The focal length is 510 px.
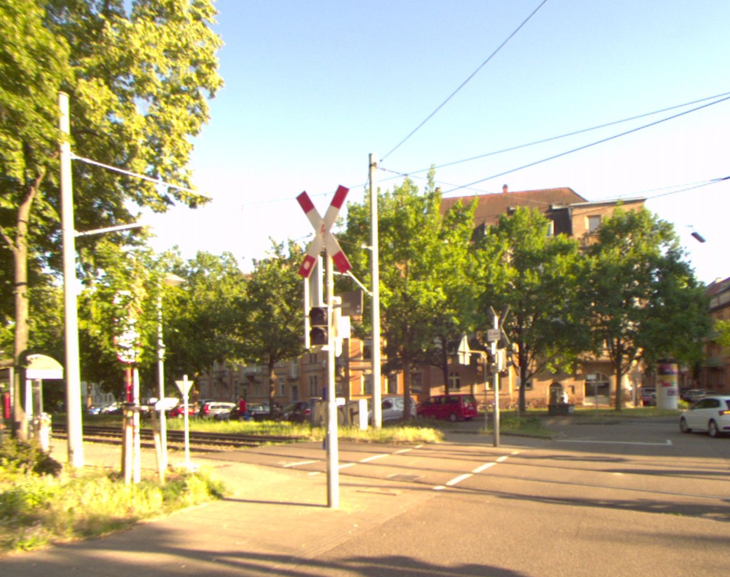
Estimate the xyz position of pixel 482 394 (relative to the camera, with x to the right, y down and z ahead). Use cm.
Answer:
(1171, 1041, 4927)

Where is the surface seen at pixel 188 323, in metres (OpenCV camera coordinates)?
(-11.28, 2.43, 33.88)

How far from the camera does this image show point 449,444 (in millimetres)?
15099

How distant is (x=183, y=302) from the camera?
35.1 metres

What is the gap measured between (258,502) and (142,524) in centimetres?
191

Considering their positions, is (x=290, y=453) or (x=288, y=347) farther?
(x=288, y=347)

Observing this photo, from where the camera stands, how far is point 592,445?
48.4ft

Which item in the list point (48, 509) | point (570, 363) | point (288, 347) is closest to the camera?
point (48, 509)

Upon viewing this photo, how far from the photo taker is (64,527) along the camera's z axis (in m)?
6.04

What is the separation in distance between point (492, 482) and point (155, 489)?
19.3ft

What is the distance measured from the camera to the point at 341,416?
786 inches

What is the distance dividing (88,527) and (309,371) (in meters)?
52.0

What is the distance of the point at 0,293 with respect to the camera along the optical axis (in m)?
18.6

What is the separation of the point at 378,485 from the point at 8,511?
5.68 m

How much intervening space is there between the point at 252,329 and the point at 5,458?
24744 millimetres

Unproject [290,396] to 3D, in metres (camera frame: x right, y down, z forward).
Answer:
(-8.70, 12.81, 59.89)

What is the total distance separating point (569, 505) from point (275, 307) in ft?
97.9

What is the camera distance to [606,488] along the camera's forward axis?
8.00 meters

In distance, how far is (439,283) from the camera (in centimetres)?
2424

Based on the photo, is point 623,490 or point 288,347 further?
point 288,347

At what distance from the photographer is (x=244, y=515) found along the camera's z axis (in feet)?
23.2

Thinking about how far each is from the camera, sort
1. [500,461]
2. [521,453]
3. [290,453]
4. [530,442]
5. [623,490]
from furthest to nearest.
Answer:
[530,442] → [290,453] → [521,453] → [500,461] → [623,490]

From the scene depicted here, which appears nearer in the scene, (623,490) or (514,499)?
(514,499)
